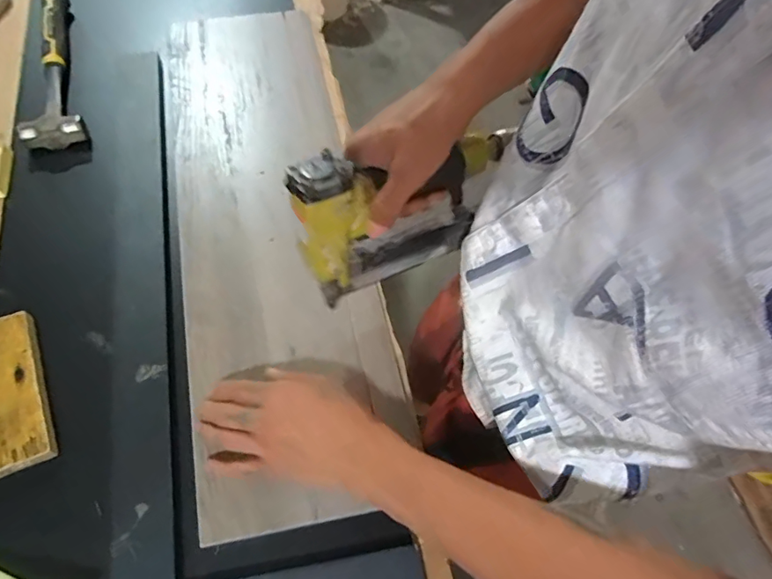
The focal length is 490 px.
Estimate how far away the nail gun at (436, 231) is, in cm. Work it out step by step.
Endpoints: (299, 241), (509, 142)
Actual size: about 20.0 cm
Size in pixels = sqrt((509 - 299)^2 + (241 - 142)^2) = 232 px
Depth = focal length * actual size / size in pixels = 490 * 20.0 / 232 = 42.2 cm
